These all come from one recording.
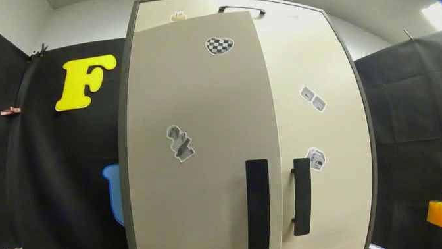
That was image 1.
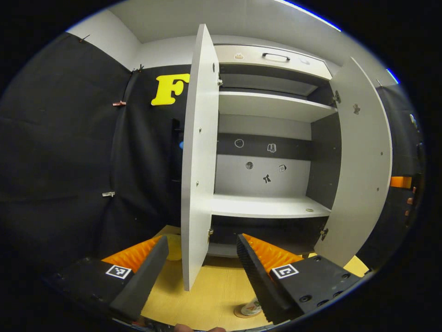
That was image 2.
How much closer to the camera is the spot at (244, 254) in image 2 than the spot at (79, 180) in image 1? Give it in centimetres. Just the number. 60.9
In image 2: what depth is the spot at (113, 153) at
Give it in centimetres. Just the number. 68.3
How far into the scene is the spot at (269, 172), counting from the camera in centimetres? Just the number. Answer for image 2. 53.6
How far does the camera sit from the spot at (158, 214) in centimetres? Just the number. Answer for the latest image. 71.6
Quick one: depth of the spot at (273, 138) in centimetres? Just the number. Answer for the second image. 52.8
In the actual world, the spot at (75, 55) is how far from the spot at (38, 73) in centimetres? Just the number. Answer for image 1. 22.8
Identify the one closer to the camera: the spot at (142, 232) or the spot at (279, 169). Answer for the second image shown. spot at (279, 169)
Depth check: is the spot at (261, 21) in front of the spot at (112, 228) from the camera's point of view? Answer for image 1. yes
